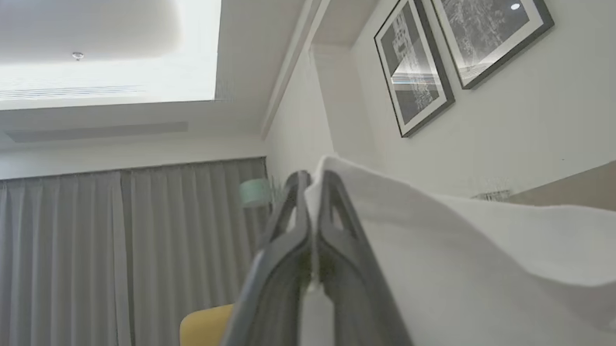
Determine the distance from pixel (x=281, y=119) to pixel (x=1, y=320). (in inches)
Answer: Around 113.0 inches.
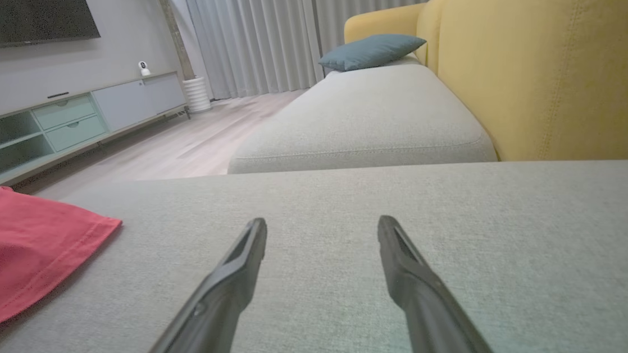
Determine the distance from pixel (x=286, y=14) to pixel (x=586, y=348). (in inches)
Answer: Around 154.4 inches.
